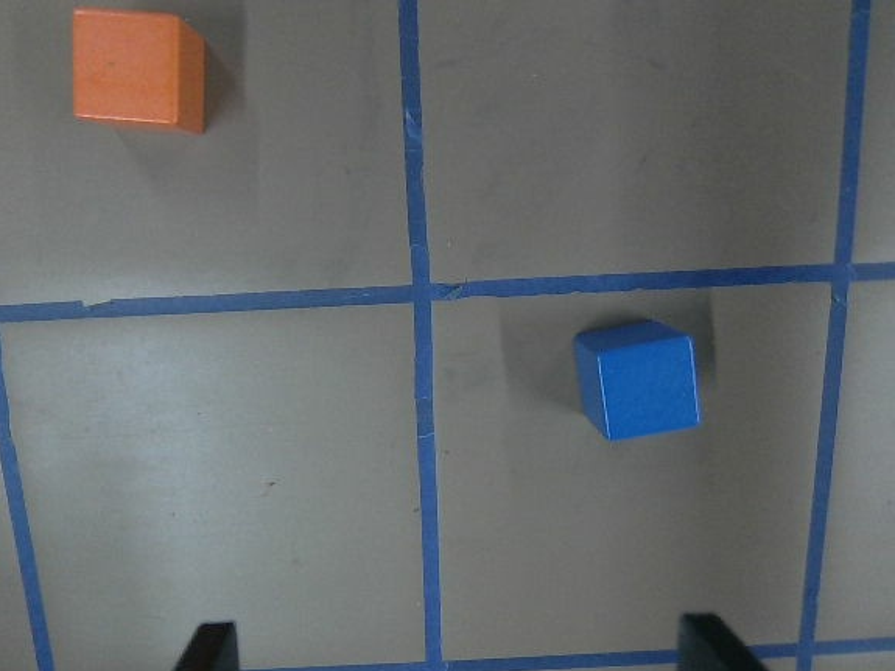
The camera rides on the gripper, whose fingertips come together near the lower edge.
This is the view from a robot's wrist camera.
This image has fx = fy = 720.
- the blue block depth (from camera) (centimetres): 36.6
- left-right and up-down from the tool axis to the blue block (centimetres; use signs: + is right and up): [+10.8, +3.9]
